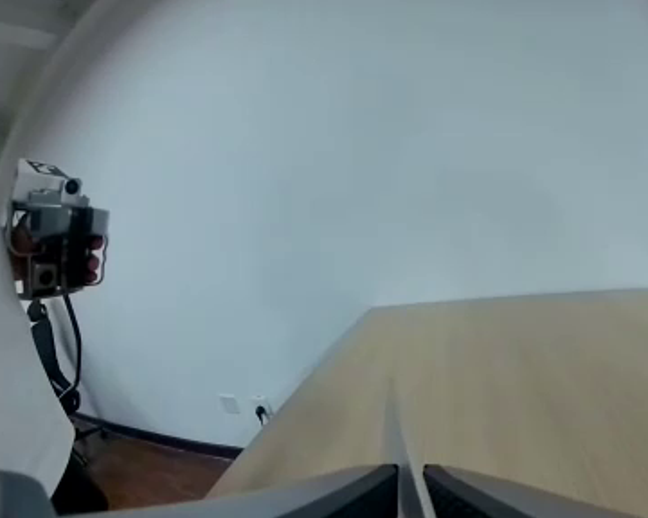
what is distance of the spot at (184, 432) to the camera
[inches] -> 53.5 inches
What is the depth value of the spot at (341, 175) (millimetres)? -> 797 millimetres
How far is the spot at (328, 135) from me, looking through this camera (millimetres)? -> 799 millimetres
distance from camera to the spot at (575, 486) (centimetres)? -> 10.4 centimetres
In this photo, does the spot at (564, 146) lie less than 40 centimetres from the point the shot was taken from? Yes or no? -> no
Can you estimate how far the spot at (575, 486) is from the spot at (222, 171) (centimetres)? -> 111.0 centimetres
